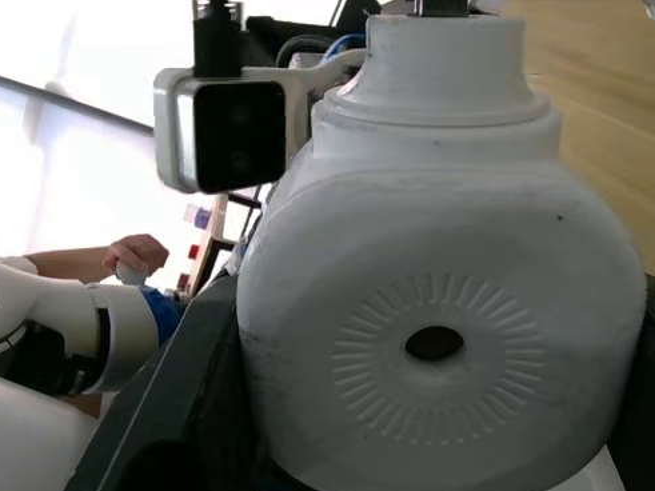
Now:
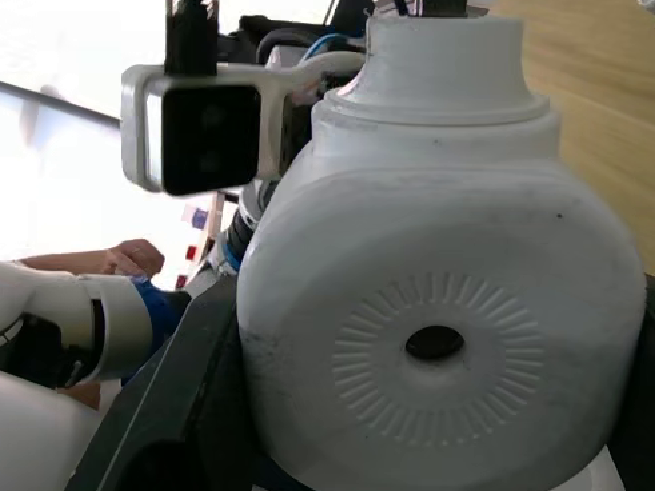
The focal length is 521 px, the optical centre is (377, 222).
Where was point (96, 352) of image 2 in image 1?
[100, 362]
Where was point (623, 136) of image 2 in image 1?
[631, 148]
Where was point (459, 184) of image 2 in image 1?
moved
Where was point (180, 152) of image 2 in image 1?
moved
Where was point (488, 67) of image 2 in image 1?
moved
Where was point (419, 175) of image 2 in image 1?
moved
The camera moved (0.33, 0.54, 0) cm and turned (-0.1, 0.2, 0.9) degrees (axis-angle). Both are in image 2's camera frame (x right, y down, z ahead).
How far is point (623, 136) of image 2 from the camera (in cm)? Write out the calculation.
Same point in image 1: (631, 148)
Lens distortion: small
Corrected for the turn = (631, 148) rotated by (0.1, -0.2, -0.9) degrees = (628, 143)
Disparity in y = 143 − 136 = 7 px, too small to triangulate
Depth ≈ 36.7 cm
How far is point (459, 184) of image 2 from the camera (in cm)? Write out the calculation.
Same point in image 1: it moved, so can't triangulate
Depth ≈ 6.5 cm
